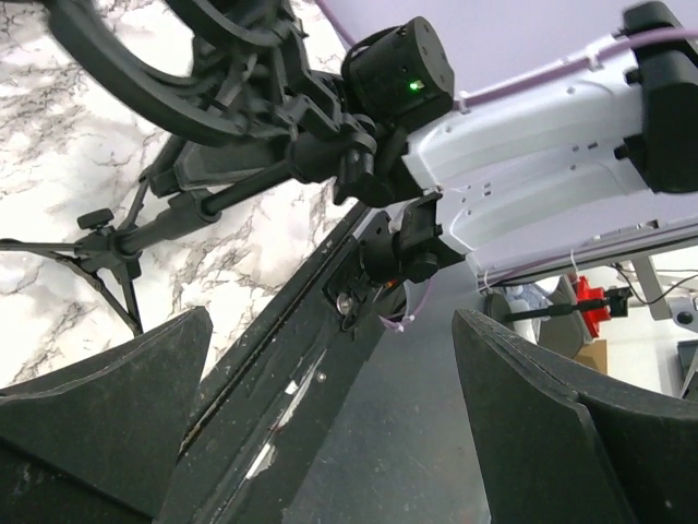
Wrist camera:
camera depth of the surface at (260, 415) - 419 mm.
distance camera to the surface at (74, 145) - 344 mm.
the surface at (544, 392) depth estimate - 81 mm.
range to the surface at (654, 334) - 2569 mm.
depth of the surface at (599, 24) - 578 mm.
